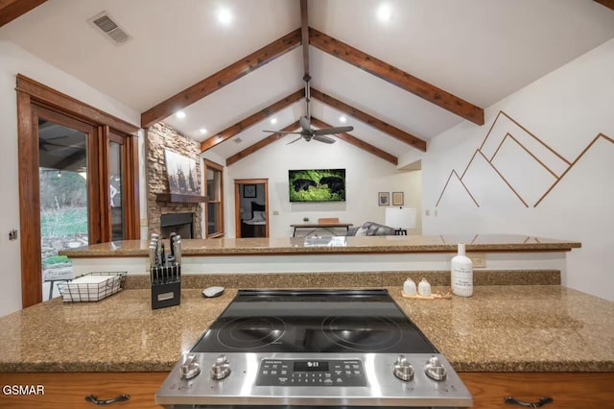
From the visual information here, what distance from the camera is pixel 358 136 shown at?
22.0ft

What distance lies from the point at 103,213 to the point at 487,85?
4660 millimetres

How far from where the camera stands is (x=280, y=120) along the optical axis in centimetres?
620

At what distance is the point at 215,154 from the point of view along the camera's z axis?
6371 mm

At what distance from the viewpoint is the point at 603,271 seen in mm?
2051

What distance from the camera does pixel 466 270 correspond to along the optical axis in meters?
1.15

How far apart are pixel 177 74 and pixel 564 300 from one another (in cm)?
393

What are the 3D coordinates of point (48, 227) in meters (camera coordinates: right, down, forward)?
(-2.33, 0.20, 2.35)

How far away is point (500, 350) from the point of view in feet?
2.48

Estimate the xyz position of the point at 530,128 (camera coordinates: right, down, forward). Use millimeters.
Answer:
(2344, -801, 2738)

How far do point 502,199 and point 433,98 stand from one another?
1.54 metres

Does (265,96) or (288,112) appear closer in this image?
(265,96)

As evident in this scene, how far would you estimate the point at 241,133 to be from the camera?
6012mm

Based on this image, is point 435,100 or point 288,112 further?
point 288,112

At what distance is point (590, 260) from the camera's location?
7.00 ft

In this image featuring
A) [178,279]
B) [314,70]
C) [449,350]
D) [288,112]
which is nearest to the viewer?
[449,350]

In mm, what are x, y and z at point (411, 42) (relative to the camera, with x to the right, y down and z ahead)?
(1137, -1765, 2846)

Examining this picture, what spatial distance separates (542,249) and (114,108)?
4.12 metres

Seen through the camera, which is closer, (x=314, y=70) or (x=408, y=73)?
(x=408, y=73)

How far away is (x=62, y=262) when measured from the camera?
2.47 metres

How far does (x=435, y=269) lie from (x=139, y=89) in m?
3.66

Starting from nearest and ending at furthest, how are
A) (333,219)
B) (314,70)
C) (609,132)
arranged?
1. (609,132)
2. (314,70)
3. (333,219)

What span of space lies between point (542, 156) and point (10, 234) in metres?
4.67
